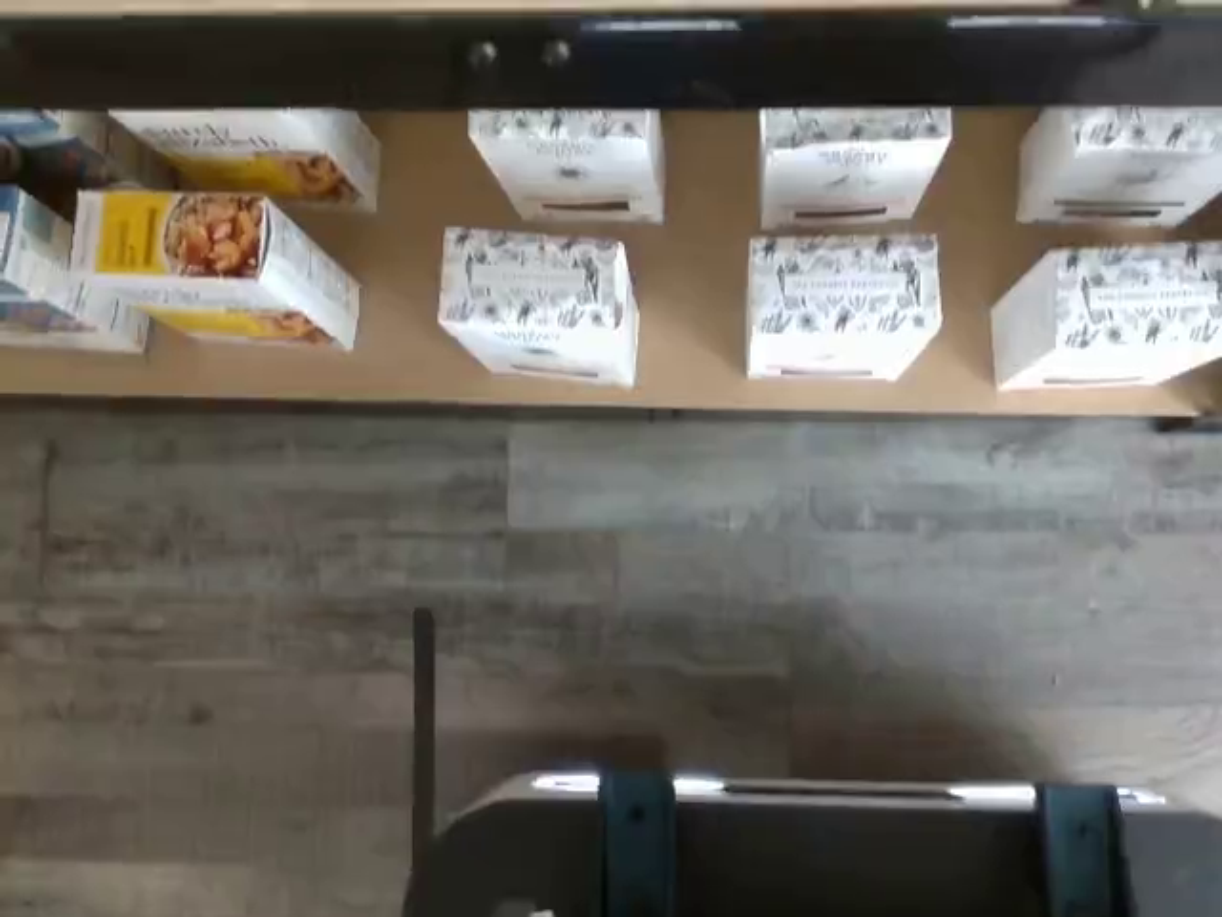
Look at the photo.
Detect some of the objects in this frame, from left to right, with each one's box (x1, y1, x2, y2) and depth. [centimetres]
1. white yellow food box: [0, 185, 147, 353]; 84.5 cm
2. white yellow food box: [71, 191, 361, 350]; 77.4 cm
3. white yellow food box: [113, 109, 380, 210]; 87.4 cm
4. white patterned box: [439, 227, 638, 388]; 76.8 cm
5. white patterned box: [470, 109, 664, 222]; 84.3 cm
6. white patterned box: [747, 235, 941, 380]; 75.0 cm
7. white patterned box: [760, 109, 951, 229]; 81.3 cm
8. white patterned box: [991, 243, 1222, 390]; 73.2 cm
9. white patterned box: [1018, 107, 1222, 225]; 79.5 cm

